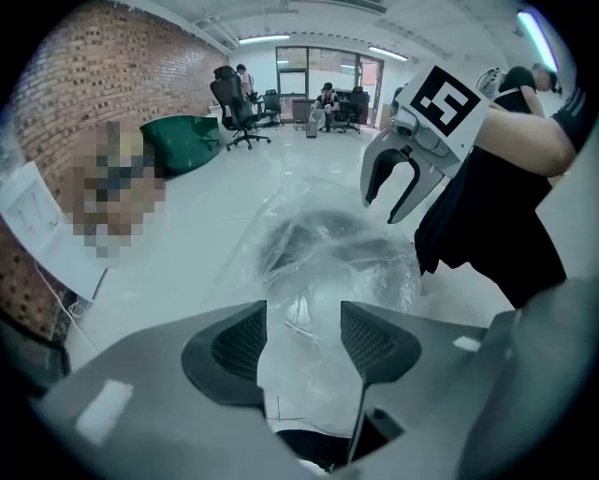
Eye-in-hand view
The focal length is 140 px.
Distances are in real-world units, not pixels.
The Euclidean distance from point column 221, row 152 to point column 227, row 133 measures 38.1 centimeters.
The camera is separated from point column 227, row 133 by 181.1 centimeters.
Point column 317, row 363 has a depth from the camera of 32.3 centimeters.
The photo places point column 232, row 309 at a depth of 7.0 centimeters.
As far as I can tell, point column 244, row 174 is 112.8 centimeters from the camera.
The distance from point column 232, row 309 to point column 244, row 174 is 128.7 centimeters.
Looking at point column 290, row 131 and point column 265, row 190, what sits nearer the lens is point column 265, row 190.
